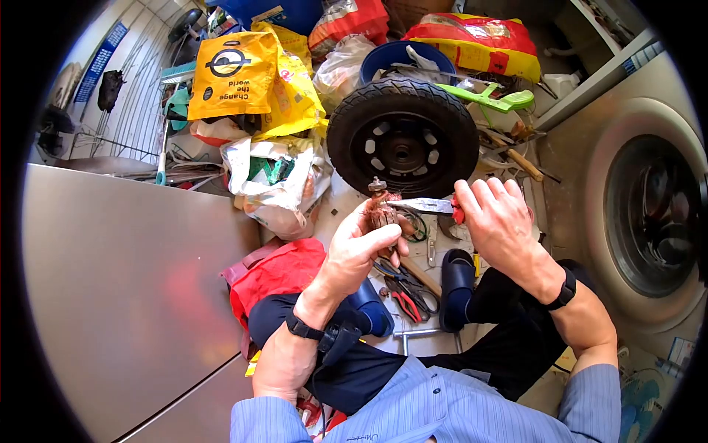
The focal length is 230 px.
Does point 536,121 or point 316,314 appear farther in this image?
point 536,121

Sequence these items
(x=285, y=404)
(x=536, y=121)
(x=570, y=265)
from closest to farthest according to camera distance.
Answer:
(x=285, y=404) < (x=570, y=265) < (x=536, y=121)

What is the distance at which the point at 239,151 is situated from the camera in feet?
1.877

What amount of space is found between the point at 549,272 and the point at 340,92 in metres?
0.686

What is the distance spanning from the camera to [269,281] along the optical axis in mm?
494

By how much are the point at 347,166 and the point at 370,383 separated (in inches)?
20.90

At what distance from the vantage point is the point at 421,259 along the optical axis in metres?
0.736

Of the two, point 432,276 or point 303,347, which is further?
point 432,276

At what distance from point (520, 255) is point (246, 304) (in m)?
0.483

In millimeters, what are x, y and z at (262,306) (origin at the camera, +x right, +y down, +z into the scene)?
(-188, 137, 354)

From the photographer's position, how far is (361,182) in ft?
2.059

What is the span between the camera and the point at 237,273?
0.492 meters

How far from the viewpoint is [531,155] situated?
0.648 m

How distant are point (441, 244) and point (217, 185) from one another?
0.895 metres

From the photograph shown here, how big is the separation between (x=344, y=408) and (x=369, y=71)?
2.759 ft

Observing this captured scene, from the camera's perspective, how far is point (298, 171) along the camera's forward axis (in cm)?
58.6

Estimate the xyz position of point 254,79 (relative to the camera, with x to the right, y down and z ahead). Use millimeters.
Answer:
(-330, -429, 488)

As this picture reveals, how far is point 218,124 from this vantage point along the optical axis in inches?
21.37

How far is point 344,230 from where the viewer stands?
10.72 inches

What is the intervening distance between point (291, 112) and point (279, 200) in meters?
0.304

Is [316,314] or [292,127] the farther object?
[292,127]

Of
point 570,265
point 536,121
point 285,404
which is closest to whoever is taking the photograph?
point 285,404

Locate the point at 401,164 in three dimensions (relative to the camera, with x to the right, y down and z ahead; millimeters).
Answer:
(86, -171, 585)
